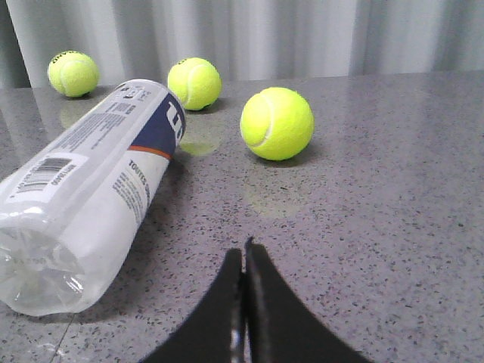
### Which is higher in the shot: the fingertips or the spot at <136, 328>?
The fingertips

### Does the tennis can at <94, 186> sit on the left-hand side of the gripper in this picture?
Yes

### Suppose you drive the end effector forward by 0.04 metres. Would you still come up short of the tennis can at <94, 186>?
Yes

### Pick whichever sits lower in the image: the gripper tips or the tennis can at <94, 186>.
The gripper tips

